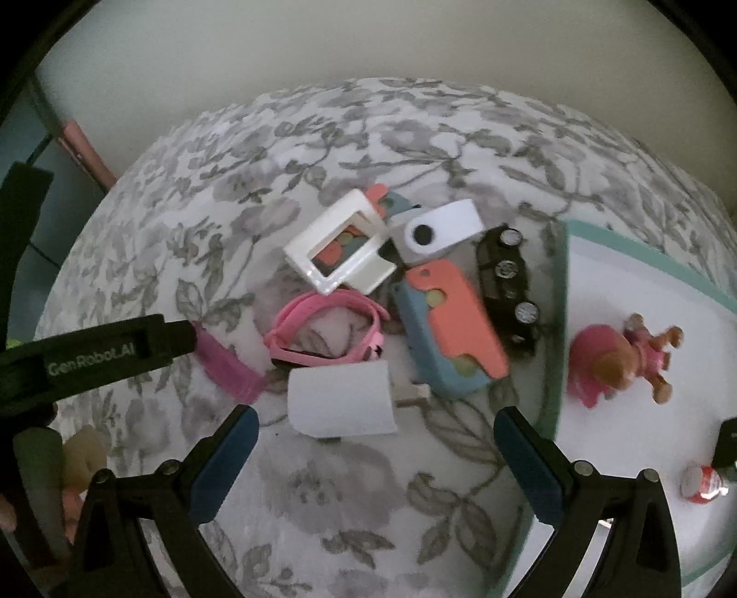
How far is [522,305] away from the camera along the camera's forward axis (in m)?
0.119

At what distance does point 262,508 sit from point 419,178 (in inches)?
9.94

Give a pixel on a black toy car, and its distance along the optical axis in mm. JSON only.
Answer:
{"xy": [506, 284], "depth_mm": 128}

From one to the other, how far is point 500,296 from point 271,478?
0.510 ft

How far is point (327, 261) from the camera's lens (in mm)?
161

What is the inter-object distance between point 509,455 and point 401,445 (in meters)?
0.060

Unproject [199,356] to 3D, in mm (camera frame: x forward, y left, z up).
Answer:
(164, 117, -22)

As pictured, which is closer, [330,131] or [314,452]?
[314,452]

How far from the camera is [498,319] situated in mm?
129

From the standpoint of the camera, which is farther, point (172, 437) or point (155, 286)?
point (155, 286)

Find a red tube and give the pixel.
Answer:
(700,481)

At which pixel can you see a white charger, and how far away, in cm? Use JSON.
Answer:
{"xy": [341, 405], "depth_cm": 10.6}

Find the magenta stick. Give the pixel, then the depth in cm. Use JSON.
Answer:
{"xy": [230, 359], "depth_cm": 15.8}

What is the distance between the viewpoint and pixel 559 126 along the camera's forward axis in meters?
0.219

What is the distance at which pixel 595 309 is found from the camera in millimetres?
138

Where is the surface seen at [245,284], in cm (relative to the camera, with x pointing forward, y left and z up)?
(18.9, 9.3, 2.8)

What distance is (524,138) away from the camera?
211 mm

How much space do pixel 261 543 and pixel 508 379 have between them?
0.554 feet

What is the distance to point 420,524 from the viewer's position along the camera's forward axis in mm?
115

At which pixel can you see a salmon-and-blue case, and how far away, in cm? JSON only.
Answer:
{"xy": [451, 330], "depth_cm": 13.2}

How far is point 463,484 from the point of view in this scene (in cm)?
12.0

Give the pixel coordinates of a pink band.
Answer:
[327,330]

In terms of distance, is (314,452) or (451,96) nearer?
(314,452)
